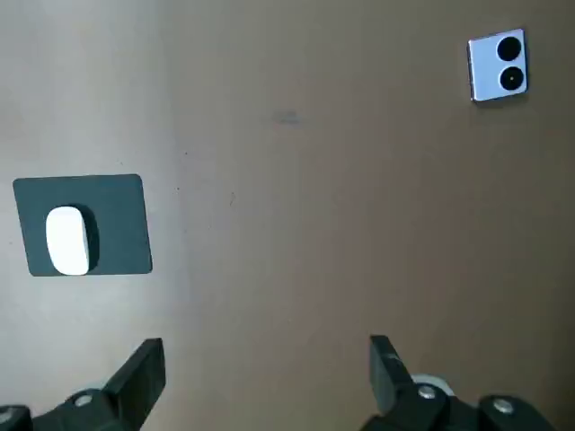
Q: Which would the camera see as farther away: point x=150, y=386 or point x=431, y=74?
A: point x=431, y=74
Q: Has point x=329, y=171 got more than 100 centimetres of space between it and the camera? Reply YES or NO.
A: NO
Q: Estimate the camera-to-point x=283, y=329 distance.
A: 58.4 centimetres
